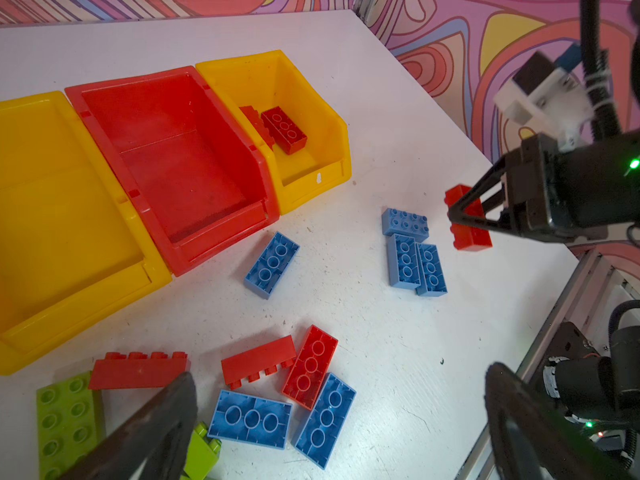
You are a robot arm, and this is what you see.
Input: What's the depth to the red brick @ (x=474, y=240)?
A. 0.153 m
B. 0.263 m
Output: B. 0.263 m
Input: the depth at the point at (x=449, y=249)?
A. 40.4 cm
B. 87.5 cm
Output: A. 40.4 cm
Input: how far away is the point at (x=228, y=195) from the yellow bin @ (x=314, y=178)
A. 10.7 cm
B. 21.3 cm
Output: A. 10.7 cm
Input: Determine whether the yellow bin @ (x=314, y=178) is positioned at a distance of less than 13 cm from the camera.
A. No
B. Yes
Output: A. No
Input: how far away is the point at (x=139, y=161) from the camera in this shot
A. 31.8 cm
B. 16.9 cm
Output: A. 31.8 cm
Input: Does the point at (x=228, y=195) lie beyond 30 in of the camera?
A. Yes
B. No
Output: B. No
